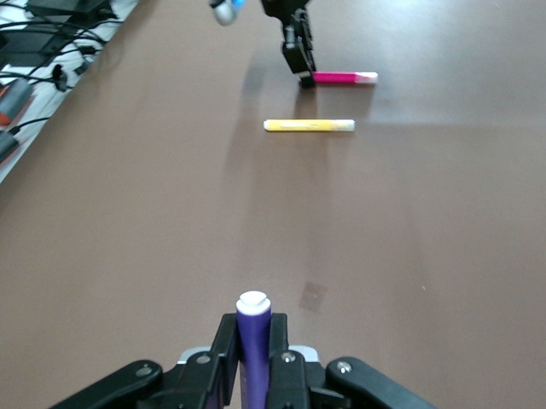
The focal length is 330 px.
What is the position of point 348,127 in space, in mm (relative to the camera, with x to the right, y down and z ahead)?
(110, -123, 500)

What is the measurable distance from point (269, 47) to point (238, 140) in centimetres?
27.4

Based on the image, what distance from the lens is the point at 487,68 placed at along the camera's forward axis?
57.4cm

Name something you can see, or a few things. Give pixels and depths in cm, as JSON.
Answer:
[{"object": "yellow pen", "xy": [309, 125], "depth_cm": 50.3}, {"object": "magenta pen", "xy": [343, 78], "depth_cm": 57.1}, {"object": "purple pen", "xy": [253, 336], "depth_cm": 14.5}]

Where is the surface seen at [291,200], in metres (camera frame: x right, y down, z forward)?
(0.020, -0.010, 0.433)

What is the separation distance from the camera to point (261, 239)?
40.1cm

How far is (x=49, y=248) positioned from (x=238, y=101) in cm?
35.5

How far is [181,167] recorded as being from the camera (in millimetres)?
482

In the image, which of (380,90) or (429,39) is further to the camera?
(429,39)

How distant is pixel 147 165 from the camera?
0.489 meters

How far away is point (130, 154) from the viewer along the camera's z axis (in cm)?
50.5

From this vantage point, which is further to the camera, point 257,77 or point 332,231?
point 257,77

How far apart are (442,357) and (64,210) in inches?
19.20

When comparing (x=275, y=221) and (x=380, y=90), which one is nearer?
(x=275, y=221)

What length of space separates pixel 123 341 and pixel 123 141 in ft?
1.047

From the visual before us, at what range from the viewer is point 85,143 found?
52.7cm

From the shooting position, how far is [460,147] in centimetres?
46.8

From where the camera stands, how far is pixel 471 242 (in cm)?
38.0
